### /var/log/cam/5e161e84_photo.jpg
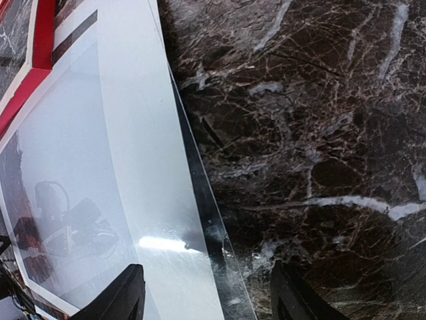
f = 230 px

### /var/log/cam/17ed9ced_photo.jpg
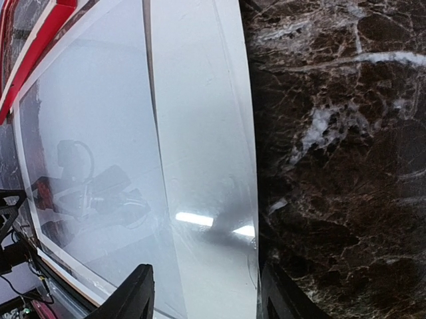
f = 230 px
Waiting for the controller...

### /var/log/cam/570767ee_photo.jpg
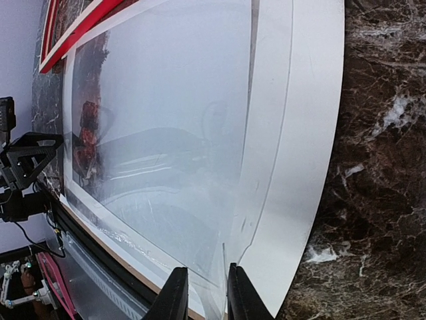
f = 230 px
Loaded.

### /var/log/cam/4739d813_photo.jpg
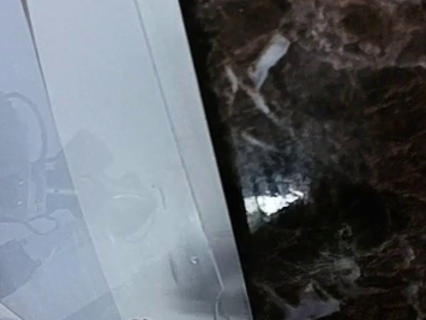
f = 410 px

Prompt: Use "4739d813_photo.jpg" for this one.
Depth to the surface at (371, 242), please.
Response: Close to 7.2 centimetres.

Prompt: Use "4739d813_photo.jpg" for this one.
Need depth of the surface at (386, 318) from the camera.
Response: The camera is 7.6 centimetres from the surface at (386, 318).

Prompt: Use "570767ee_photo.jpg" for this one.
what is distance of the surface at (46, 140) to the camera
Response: Somewhere near 33.5 centimetres.

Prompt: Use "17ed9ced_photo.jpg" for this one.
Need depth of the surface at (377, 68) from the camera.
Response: It's 6.5 centimetres away.

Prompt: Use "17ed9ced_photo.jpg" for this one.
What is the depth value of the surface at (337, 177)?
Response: I'd estimate 8.1 centimetres.

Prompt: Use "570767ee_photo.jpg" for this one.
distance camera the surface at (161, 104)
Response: Close to 18.0 centimetres.

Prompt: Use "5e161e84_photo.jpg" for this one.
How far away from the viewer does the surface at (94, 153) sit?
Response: I'd estimate 13.5 centimetres.

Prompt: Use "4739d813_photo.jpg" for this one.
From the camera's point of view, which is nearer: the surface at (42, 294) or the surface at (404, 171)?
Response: The nearer one is the surface at (404, 171).

